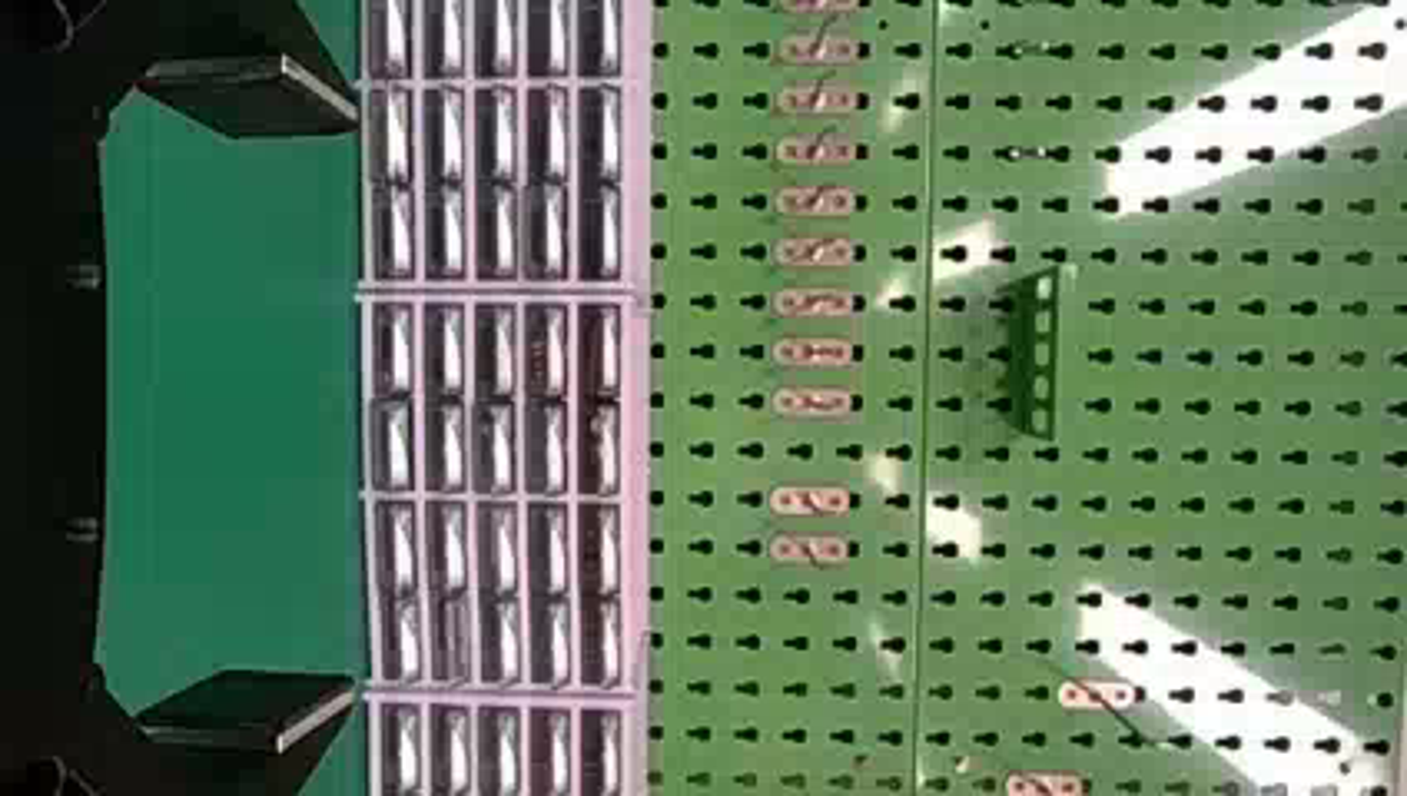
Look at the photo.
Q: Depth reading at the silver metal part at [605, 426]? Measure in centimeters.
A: 57.5 centimetres
